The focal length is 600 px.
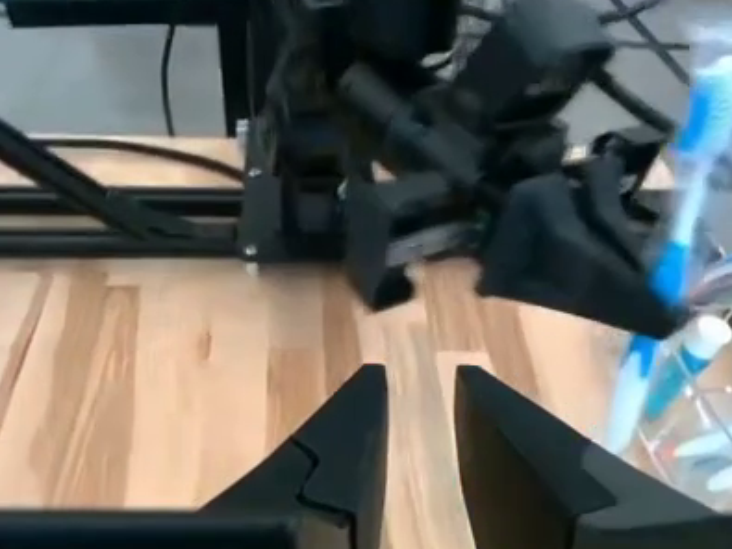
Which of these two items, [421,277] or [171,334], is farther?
[421,277]

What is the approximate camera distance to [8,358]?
44.0 cm

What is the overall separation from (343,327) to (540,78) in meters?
0.289

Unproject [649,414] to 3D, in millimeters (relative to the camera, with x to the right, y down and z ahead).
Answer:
(212, 105, 446)

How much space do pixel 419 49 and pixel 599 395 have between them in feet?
1.018

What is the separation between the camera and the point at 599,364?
0.485m

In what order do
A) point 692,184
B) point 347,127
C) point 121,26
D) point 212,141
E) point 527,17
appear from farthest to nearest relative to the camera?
point 121,26 > point 212,141 > point 347,127 > point 527,17 > point 692,184

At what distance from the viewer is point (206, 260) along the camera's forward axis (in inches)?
20.74

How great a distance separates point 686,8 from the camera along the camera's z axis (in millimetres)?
3367

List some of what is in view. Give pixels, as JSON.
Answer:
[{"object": "wrapped blue-and-white toothbrush", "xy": [692, 136]}]

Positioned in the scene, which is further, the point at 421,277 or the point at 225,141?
the point at 225,141

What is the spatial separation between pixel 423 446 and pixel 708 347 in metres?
0.201

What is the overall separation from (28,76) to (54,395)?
221.6 cm

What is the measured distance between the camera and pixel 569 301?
0.250 m

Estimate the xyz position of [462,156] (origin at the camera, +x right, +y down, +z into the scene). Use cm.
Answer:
(4.3, -5.2, 26.7)

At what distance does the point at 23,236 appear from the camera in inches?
19.86

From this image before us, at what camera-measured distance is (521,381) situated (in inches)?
18.42

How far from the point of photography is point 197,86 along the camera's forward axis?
2192 mm
